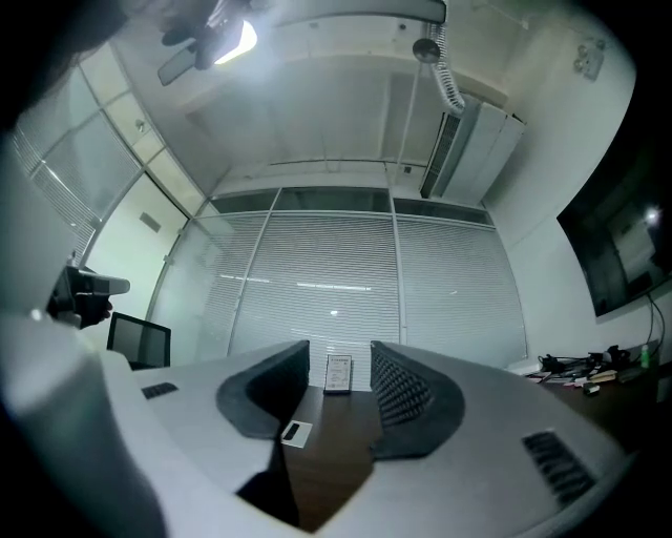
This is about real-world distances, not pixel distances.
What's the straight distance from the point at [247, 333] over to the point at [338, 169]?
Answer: 206 cm
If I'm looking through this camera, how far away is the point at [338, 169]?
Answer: 188 cm
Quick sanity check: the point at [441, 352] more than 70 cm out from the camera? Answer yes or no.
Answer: yes
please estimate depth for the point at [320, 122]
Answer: 156 cm
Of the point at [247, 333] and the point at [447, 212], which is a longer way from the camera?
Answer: the point at [447, 212]
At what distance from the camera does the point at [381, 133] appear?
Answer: 162 cm
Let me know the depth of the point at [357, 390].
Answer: 86 cm
